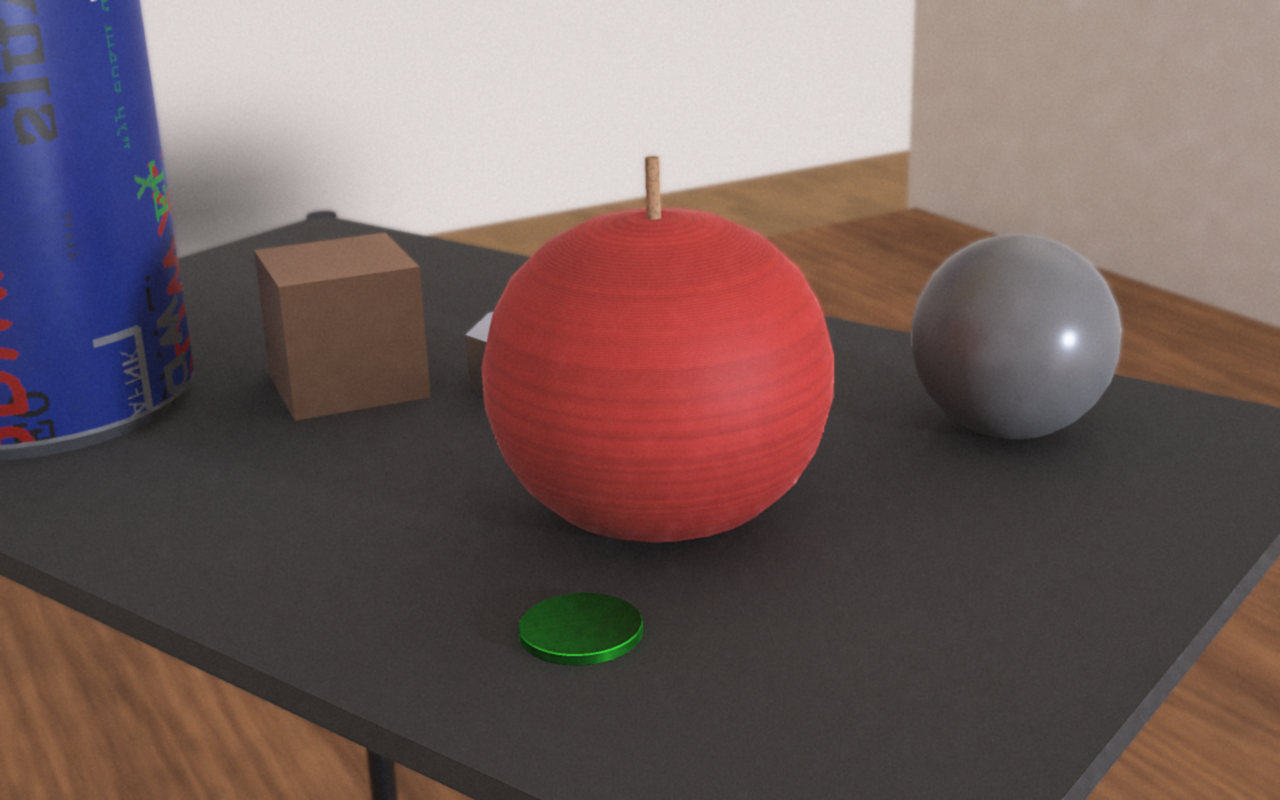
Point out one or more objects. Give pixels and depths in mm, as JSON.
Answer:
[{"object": "coin", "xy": [580, 629], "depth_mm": 244}, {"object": "cube", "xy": [343, 324], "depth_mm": 328}]

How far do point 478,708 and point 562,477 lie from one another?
0.04m

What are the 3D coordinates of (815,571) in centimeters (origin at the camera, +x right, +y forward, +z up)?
(2.9, 26.3, -2.9)

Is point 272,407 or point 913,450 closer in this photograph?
point 913,450

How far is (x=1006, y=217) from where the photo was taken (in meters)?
1.32

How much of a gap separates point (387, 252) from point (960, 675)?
0.542 feet

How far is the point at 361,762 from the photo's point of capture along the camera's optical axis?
0.65m

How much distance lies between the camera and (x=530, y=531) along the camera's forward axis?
280 millimetres

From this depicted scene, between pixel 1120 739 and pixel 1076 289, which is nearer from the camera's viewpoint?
pixel 1120 739

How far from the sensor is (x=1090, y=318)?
29.0 centimetres

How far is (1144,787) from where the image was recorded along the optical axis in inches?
24.33

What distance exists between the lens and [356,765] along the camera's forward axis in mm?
648

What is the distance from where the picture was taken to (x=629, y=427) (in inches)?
9.61

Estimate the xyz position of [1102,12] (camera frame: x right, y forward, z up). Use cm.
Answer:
(34.5, 117.8, 28.9)

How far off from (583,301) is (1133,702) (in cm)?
10.1

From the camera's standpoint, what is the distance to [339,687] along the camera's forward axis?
23.4cm

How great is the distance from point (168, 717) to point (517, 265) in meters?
0.35

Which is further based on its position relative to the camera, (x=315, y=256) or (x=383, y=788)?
(x=383, y=788)
